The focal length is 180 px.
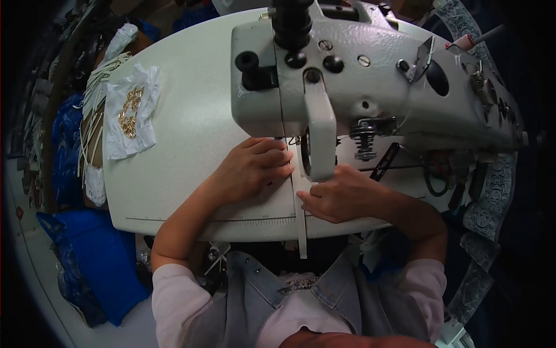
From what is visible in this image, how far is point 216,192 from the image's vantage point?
25.4 cm

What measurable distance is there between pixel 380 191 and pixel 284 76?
221 mm

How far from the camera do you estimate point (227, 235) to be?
33.2cm

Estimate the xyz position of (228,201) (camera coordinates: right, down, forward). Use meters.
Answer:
(-0.073, 0.039, 0.256)

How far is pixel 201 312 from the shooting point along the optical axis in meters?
0.19

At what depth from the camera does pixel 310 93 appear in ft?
0.27

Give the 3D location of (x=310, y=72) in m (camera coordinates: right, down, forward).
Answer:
(0.017, -0.053, 0.080)

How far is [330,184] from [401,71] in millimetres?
174

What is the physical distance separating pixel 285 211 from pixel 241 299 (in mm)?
184

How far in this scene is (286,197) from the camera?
0.31 meters

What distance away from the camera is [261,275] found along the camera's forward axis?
0.30 m

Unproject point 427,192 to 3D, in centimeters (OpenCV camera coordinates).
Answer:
(33.1, 4.0, 28.7)

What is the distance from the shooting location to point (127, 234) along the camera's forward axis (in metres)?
0.71

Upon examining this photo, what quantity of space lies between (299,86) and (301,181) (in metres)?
0.24

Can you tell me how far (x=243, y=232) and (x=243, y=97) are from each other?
0.29 meters

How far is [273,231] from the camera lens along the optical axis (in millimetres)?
320

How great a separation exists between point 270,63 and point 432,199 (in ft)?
1.41

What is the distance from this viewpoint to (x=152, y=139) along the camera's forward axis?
1.035 feet
